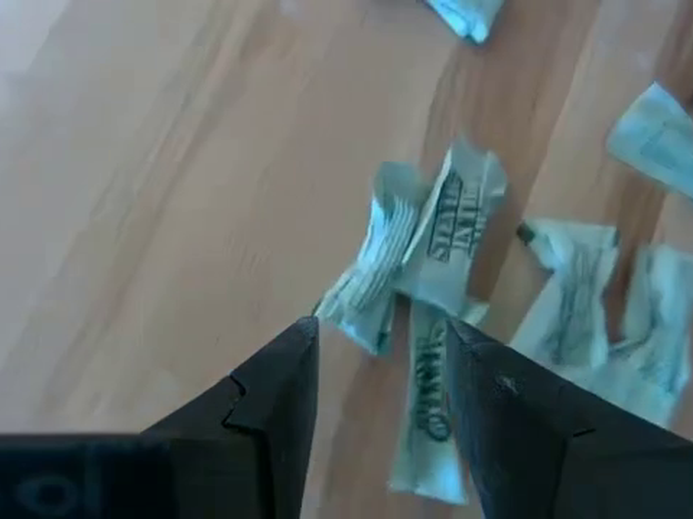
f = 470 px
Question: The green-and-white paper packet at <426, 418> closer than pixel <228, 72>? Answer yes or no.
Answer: Yes

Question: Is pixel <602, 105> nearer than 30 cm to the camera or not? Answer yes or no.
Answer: Yes

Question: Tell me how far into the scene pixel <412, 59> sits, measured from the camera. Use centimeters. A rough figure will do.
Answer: 17 cm

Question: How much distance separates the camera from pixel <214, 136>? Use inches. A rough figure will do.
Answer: 6 in

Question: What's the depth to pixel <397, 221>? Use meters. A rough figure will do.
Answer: 0.14 m

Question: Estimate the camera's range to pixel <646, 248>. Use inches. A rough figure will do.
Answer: 6 in

